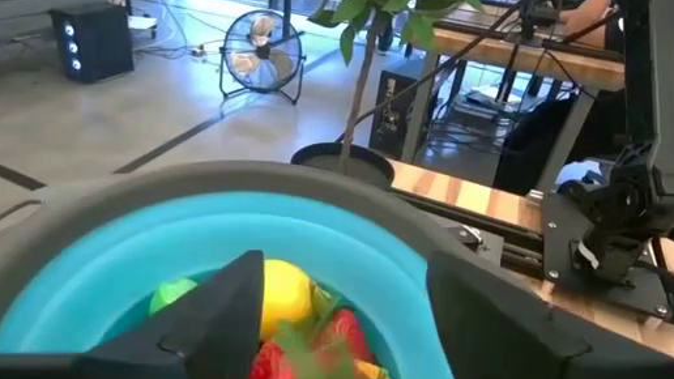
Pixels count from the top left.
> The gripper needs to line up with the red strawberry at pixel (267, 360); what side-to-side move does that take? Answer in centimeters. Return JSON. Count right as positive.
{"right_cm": -3.1}
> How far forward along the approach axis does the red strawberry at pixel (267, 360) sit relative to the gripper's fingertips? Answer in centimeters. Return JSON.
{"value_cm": 4.9}
